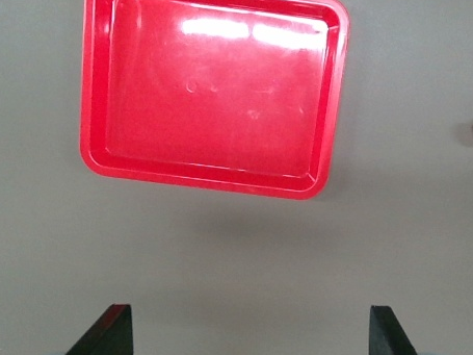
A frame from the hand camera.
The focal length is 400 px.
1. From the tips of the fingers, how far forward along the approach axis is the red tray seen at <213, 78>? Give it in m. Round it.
0.39 m
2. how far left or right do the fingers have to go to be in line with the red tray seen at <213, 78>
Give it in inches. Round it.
3 in to the left
